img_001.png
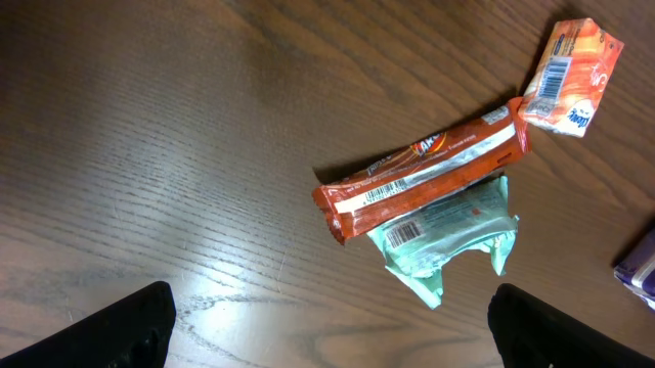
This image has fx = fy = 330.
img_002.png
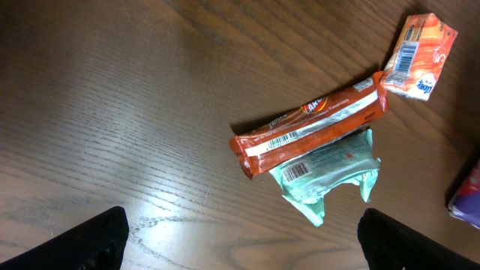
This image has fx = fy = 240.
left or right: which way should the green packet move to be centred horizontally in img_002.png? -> left
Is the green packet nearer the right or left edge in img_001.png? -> right
